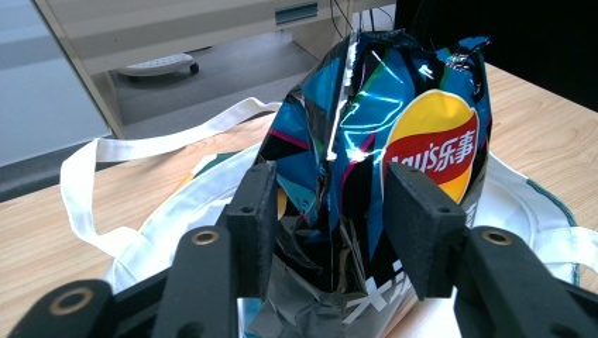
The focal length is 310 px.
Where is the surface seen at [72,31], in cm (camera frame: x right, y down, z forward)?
(-77.8, -47.3, 104.1)

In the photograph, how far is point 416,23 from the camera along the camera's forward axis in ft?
4.466

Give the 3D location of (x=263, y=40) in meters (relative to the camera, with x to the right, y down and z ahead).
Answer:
(-0.252, -0.895, 2.114)

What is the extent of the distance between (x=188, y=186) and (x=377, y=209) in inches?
7.74

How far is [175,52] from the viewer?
1.270m

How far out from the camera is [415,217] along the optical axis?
0.255 ft

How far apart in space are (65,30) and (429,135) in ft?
4.354

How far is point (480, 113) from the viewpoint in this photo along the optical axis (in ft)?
0.442

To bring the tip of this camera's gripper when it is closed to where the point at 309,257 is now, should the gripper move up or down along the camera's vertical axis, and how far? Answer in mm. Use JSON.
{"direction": "down", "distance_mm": 25}

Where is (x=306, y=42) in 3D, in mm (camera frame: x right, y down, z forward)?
(45, -791, 1910)

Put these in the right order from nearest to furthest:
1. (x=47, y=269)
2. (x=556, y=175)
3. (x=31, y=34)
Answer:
(x=47, y=269), (x=556, y=175), (x=31, y=34)

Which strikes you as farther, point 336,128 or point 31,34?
point 31,34

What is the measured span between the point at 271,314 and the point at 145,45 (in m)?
1.337

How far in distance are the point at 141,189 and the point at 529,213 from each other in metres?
0.371

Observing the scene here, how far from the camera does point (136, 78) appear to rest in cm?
179.4

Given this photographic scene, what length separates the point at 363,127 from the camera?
9.1 cm

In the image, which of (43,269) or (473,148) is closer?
(473,148)

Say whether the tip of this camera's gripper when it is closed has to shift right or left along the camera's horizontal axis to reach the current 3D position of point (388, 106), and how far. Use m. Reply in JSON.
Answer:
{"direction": "right", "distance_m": 0.018}

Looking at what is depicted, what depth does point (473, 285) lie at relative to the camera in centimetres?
6.6

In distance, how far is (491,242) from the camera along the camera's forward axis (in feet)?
0.212

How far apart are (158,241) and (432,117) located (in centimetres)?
20.5

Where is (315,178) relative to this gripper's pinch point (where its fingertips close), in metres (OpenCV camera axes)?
(-0.005, -0.005, -0.018)

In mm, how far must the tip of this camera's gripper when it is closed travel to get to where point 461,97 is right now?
71

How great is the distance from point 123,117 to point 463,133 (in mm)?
1700

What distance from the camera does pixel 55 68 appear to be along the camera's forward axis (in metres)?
1.057

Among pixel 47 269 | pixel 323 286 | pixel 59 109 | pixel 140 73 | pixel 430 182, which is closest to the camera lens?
pixel 430 182

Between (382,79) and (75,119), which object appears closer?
(382,79)
